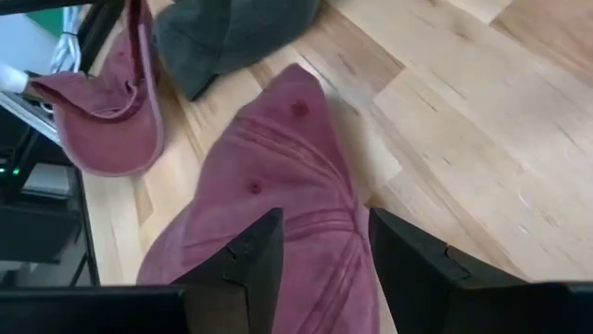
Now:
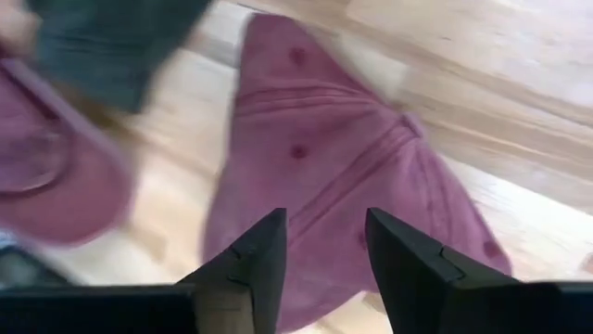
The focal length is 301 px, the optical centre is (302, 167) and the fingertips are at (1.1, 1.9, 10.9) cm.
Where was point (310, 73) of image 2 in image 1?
[299, 128]
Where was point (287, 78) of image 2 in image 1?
[275, 120]
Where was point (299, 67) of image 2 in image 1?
[295, 118]
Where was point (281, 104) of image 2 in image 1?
[256, 138]
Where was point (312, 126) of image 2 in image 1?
[269, 169]
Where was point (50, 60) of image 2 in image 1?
[158, 37]
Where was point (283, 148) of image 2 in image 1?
[242, 177]
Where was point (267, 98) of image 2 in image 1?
[248, 128]
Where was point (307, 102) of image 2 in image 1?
[277, 147]
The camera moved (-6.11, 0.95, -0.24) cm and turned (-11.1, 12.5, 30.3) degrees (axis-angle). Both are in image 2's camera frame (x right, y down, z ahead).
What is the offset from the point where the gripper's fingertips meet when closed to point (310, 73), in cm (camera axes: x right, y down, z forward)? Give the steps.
Match in image 1: (299, 128)
Lens distortion: small
Corrected for the turn = (299, 128) rotated by (11.1, -12.5, -30.3) degrees = (196, 92)
Shift in x = 196 - 310 = -114 px
Pixels from centre = 196 - 302 = -106 px
Depth = (focal length * move right - pixels from centre * move ahead) / shift = (301 * (-6.11) - (-106) * (-0.24)) / (-114) = (-1839.11 - 25.44) / (-114) = -1864.55 / (-114) = 16.4 cm
Right of the camera = (x - centre x) * depth / focal length = (310 - 302) * 16.4 / 301 = 0.4 cm
Down from the camera = (y - centre y) * depth / focal length = (73 - 167) * 16.4 / 301 = -5.1 cm
Offset = (right, down, depth) - fingertips = (0.4, -5.1, 16.4) - (1.1, 1.9, 10.9) = (-0.7, -7.0, 5.5) cm
Would the fingertips close on that exact spot? no
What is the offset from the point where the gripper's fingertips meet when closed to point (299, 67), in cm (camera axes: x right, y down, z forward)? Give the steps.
Match in image 1: (295, 118)
Lens distortion: small
Corrected for the turn = (295, 118) rotated by (11.1, -12.5, -30.3) degrees = (186, 84)
Shift in x = 186 - 299 = -113 px
Pixels from centre = 186 - 302 = -116 px
Depth = (focal length * move right - pixels from centre * move ahead) / shift = (301 * (-6.11) - (-116) * (-0.24)) / (-113) = (-1839.11 - 27.84) / (-113) = -1866.95 / (-113) = 16.5 cm
Right of the camera = (x - centre x) * depth / focal length = (299 - 302) * 16.5 / 301 = -0.2 cm
Down from the camera = (y - centre y) * depth / focal length = (67 - 167) * 16.5 / 301 = -5.5 cm
Offset = (right, down, depth) - fingertips = (-0.2, -5.5, 16.5) - (1.1, 1.9, 10.9) = (-1.3, -7.4, 5.6) cm
Would the fingertips close on that exact spot? no
